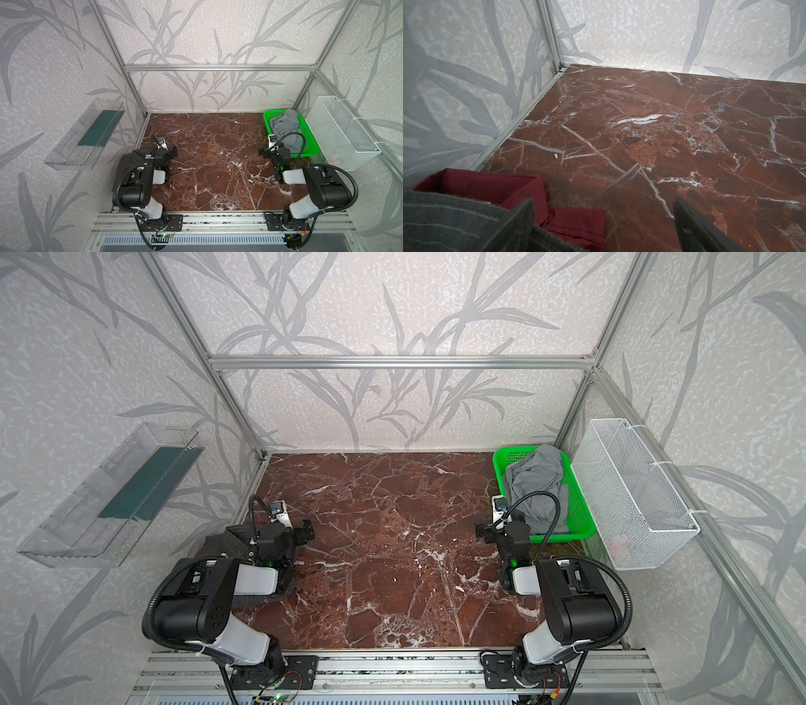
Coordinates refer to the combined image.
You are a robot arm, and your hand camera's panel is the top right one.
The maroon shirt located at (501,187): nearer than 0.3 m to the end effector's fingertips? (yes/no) yes
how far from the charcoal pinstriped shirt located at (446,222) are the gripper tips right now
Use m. 0.109 m
